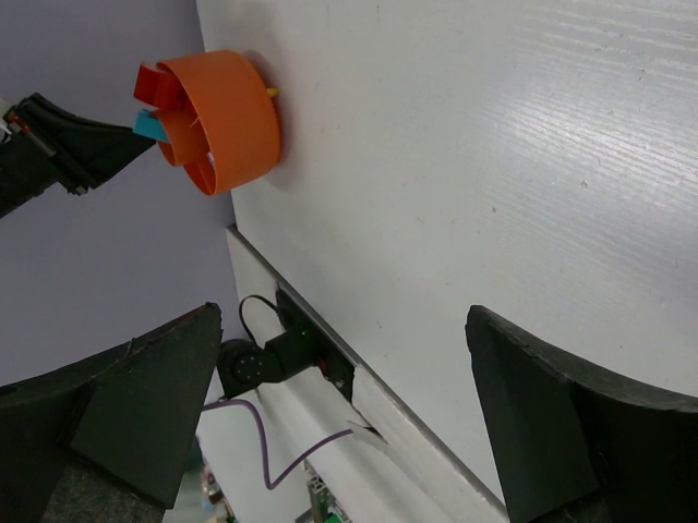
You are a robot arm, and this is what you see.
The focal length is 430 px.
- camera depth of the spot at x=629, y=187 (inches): 8
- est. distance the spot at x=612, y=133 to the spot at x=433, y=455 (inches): 15
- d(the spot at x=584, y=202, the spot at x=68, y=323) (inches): 31
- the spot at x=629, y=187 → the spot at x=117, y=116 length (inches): 25
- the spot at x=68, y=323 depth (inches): 28
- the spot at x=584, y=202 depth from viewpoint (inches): 9
